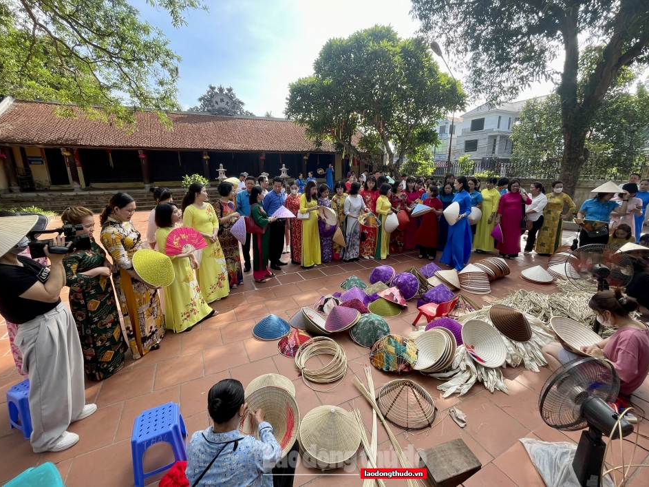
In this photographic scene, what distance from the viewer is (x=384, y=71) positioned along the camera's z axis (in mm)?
12572

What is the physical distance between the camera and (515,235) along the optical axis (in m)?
5.66

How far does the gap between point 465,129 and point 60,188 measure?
30.6m

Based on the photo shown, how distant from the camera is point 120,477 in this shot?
1700 millimetres

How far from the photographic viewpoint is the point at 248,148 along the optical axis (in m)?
16.5

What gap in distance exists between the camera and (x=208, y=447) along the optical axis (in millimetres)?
1207

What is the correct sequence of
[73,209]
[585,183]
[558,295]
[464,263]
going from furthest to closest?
1. [585,183]
2. [464,263]
3. [558,295]
4. [73,209]

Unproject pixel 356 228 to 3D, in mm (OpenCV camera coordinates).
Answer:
(616, -288, 5537)

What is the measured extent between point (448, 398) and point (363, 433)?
0.85 meters

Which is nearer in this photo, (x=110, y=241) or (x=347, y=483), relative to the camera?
(x=347, y=483)

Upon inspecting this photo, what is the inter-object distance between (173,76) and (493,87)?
9644 mm

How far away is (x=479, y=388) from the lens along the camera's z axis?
2.41 m

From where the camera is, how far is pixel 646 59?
690 cm

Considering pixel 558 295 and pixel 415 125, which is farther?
pixel 415 125

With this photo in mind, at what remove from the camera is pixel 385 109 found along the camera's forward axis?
522 inches

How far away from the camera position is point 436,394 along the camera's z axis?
236 cm

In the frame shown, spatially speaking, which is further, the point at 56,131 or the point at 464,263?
the point at 56,131

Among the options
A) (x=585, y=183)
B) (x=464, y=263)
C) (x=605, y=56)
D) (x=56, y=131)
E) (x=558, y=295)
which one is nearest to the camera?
(x=558, y=295)

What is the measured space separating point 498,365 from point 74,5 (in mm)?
10208

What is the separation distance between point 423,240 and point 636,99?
11448mm

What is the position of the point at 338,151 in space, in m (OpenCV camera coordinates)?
(0.85, -5.70, 17.96)

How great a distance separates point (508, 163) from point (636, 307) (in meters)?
13.0

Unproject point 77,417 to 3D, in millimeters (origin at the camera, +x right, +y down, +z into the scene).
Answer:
(-1782, 1256, 2089)
